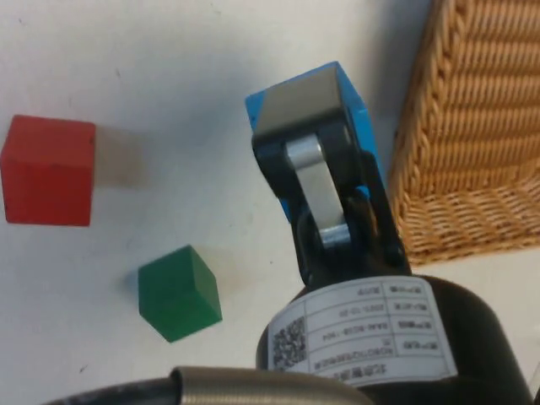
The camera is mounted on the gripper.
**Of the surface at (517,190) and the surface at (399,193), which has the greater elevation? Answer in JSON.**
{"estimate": "surface at (399,193)"}

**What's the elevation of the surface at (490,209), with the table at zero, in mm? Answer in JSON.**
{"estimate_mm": 31}

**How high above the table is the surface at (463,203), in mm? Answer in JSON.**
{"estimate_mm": 24}

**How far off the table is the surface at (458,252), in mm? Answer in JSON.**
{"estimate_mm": 63}

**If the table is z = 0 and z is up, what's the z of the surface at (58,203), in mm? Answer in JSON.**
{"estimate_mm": 50}

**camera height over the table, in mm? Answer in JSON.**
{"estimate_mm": 314}

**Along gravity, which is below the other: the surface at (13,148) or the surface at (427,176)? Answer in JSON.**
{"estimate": "surface at (427,176)"}

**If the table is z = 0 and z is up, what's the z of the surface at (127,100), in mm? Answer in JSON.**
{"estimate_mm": 0}

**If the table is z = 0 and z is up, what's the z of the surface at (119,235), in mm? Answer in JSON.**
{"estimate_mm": 0}

